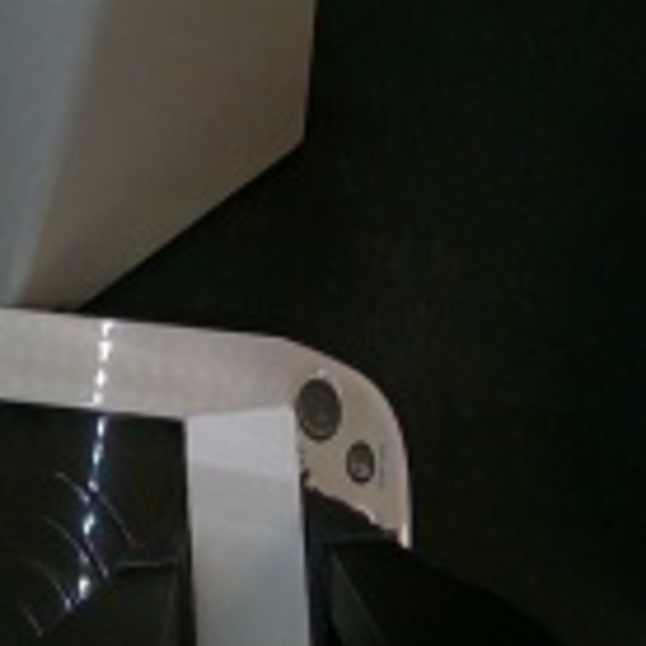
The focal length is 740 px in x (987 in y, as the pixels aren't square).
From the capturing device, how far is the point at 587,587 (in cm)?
22.9

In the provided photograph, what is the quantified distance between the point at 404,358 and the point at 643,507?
0.081 meters

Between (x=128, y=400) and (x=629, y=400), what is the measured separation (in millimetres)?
156

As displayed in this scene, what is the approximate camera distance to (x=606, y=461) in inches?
9.36

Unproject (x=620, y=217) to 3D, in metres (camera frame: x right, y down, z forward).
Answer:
(0.096, -0.025, 0.256)

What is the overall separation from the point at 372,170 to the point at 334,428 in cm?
7.0

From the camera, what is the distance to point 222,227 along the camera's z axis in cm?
24.0

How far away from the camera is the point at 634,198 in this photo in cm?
25.8

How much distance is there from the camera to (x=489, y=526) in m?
0.229

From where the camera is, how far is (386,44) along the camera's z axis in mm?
261

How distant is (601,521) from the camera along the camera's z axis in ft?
0.766

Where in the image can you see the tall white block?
(119, 25)

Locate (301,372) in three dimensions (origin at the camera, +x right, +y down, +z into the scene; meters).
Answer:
(-0.007, 0.011, 0.217)

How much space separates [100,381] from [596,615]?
15.8 cm

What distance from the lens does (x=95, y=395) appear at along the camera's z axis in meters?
0.205
